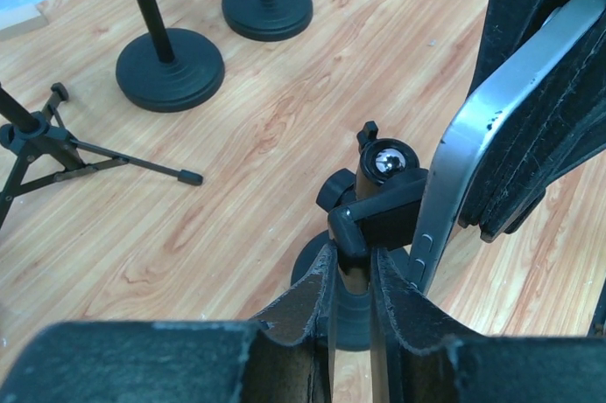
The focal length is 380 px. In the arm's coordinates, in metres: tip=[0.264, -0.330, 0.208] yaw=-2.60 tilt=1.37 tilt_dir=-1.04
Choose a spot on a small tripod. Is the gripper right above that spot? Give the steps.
Small tripod: pixel (31, 137)
Going straight down, the gripper lands at: (355, 253)
Offset right in the image ≈ -0.246 m
Offset up in the image ≈ 0.128 m
Image right, in the arm's axes = (cos(yaw), sin(yaw)) = (cos(-2.60), sin(-2.60)) = (-0.857, -0.516)
Image up, in the arm's axes = (-sin(yaw), cos(yaw)) = (0.516, -0.857)
Move = offset right × image right + offset up × image up = -0.246 × (-0.857, -0.516) + 0.128 × (0.516, -0.857) = (0.277, 0.017) m
Goal = tip + move = (0.264, -0.330) + (0.277, 0.017) = (0.541, -0.313) m
Length of the move = √(0.277² + 0.017²) = 0.278 m
Lined up (within 0.02 m)? 0.278 ≥ 0.02, so no
